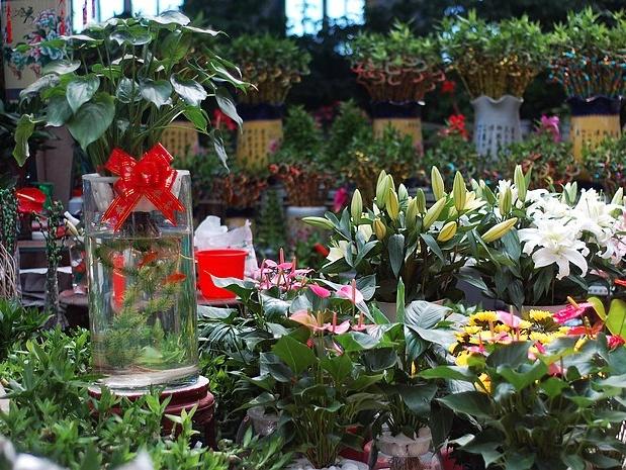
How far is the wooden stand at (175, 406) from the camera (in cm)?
182.8
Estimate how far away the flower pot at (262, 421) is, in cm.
184.2
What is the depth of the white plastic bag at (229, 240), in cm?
312.1
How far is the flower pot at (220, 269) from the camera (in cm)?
288.3
